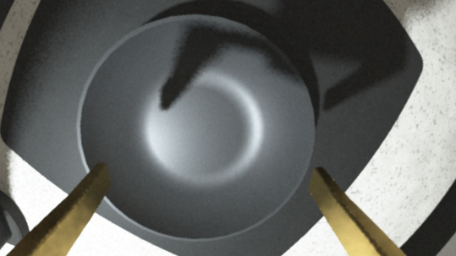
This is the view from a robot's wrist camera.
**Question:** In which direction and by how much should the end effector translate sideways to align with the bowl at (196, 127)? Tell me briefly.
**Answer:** 0.010 metres to the left, more or less.

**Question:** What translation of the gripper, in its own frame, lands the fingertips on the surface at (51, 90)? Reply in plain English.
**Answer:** Approximately 0.141 metres to the left, 0.036 metres up and 0.069 metres forward.

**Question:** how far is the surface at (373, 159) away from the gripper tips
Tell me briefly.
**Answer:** I estimate 0.190 metres.

